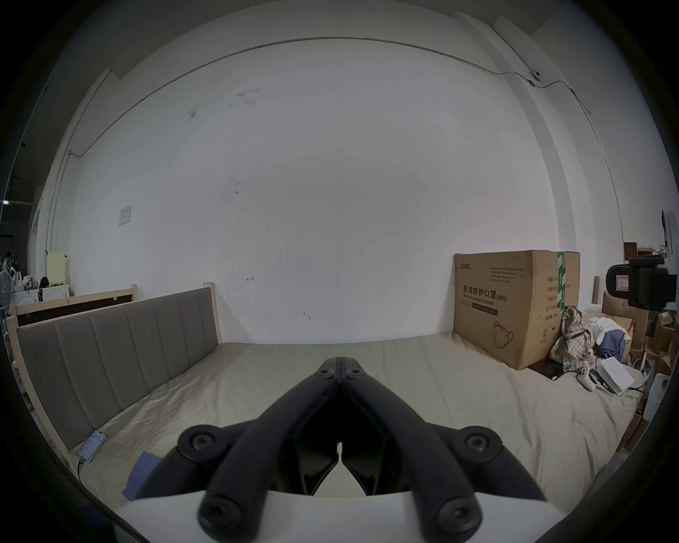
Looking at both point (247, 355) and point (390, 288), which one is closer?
point (247, 355)

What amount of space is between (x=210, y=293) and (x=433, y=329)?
54.89 inches

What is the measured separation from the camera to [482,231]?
1126 millimetres

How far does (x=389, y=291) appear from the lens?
1132mm

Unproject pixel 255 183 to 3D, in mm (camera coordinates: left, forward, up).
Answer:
(520, 1087, 547)

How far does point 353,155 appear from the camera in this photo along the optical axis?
3.582 ft

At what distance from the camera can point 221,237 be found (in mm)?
1095

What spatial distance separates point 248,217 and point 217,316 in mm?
649

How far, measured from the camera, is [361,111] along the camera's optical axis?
3.528ft

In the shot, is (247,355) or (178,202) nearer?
(247,355)

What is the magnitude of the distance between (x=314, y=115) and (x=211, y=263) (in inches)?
46.59

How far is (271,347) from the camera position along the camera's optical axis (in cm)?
105.4

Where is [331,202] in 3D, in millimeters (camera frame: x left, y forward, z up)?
(47, 1104, 400)

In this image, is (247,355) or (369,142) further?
(369,142)

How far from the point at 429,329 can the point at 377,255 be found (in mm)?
573

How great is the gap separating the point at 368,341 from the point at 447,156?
4.349ft

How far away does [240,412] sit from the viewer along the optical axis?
485mm

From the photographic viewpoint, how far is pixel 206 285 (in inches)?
41.85

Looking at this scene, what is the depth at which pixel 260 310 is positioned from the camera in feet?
3.67

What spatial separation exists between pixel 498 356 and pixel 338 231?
1061mm

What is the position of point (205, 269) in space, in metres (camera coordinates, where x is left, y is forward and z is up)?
(0.856, 1.098, 0.019)
